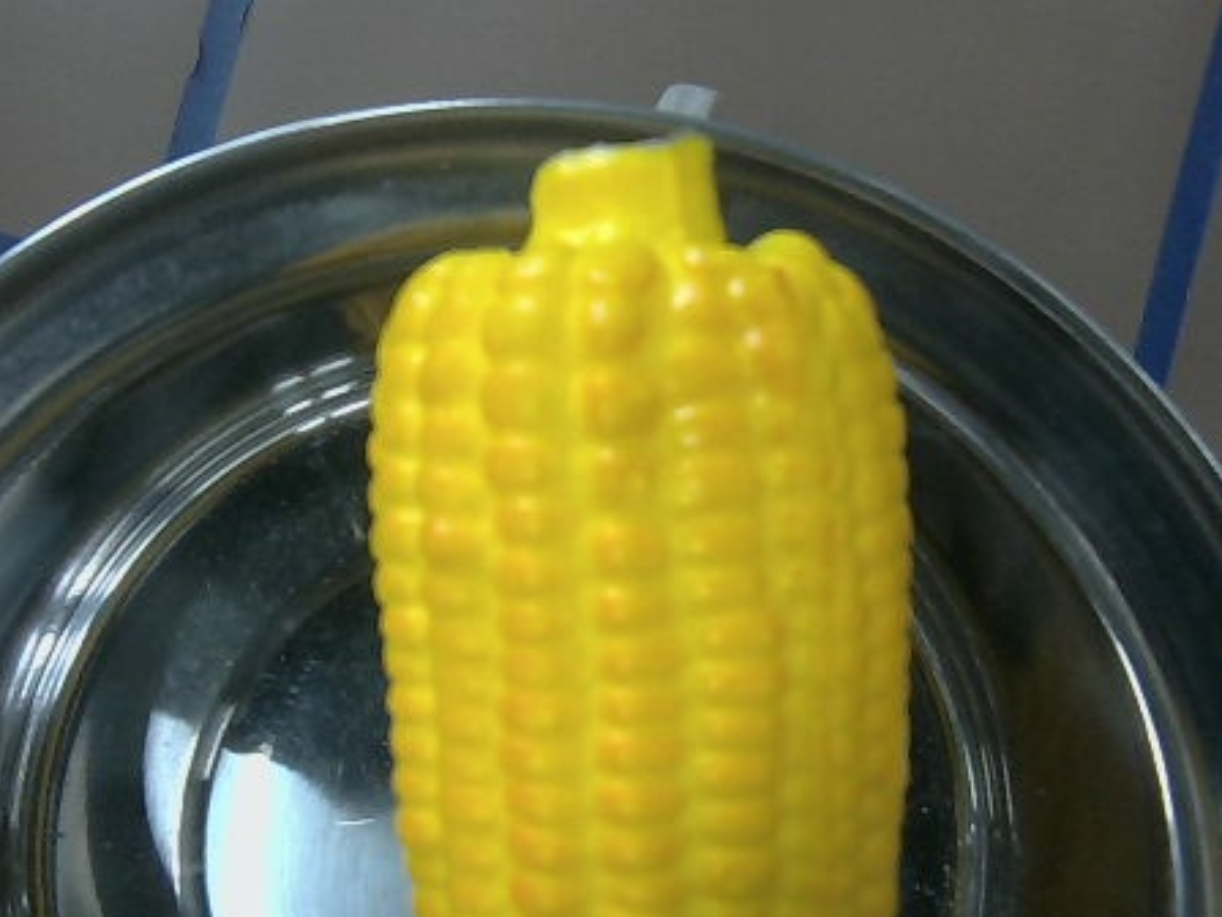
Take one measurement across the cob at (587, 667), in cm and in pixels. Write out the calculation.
Real size ≈ 5.2 cm
Endpoints: (389, 674), (907, 658)
Size in pixels = √((907 - 389)² + (674 - 658)²) = 518 px
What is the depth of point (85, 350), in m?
0.181
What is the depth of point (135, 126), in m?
0.301
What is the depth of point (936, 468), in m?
0.199
